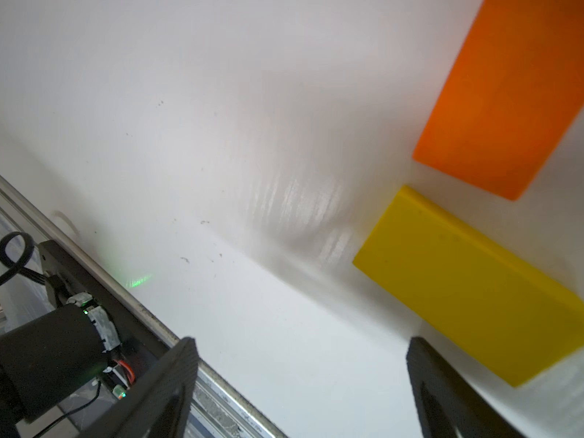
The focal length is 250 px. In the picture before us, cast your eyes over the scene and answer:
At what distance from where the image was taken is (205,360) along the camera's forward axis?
0.550ft

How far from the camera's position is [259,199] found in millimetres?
111

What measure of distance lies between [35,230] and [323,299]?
32.3 centimetres

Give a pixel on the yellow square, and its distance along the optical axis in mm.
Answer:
(477, 289), 70 mm

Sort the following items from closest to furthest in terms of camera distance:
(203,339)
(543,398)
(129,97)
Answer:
(543,398), (129,97), (203,339)

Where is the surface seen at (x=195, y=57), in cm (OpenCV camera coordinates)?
(-4.1, -6.4, 10.5)

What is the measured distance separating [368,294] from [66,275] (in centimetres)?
27.7

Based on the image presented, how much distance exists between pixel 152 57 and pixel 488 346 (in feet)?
0.554

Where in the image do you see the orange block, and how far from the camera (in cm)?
(526, 95), 5.7 cm

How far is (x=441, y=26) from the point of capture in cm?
6.6

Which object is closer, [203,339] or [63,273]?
[203,339]

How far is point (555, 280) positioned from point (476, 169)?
1.47 inches

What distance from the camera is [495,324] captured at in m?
0.070

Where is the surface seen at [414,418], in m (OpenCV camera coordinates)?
(0.053, 0.080, 0.106)

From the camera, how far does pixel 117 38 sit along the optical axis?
0.123 meters

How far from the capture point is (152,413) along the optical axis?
7.3cm

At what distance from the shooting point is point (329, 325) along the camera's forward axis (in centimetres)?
11.3

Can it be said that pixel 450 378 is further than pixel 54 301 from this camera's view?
No

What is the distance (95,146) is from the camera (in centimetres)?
15.6
